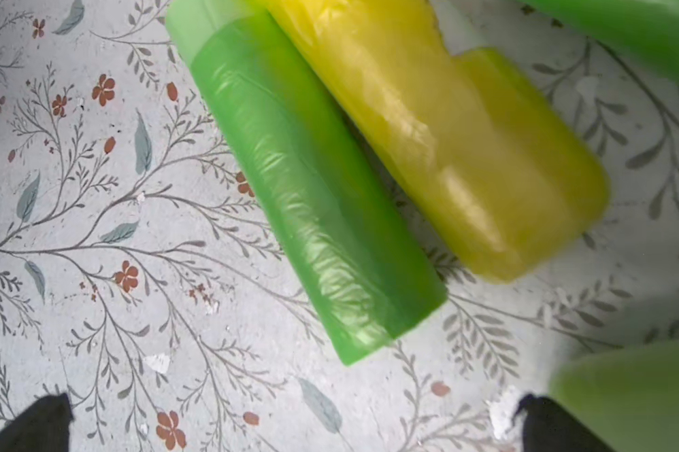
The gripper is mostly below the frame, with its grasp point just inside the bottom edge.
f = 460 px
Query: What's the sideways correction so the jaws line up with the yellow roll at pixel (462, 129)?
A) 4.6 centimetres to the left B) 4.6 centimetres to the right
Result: B) 4.6 centimetres to the right
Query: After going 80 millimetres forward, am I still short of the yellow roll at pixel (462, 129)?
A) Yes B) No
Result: B) No
